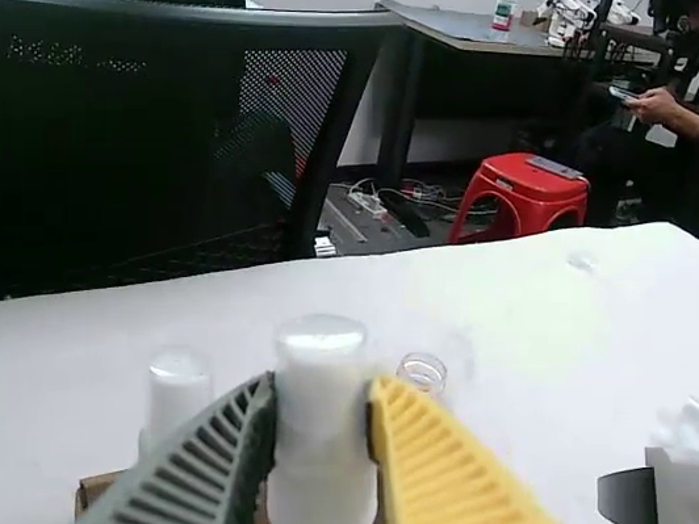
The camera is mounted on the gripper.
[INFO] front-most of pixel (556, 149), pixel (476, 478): pixel (476, 478)
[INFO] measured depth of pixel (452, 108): 2.37 m
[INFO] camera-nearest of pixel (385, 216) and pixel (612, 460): pixel (612, 460)
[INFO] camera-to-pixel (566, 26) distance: 2.01 m
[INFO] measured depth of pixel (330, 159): 0.73 m
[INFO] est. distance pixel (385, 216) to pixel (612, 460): 1.79 m
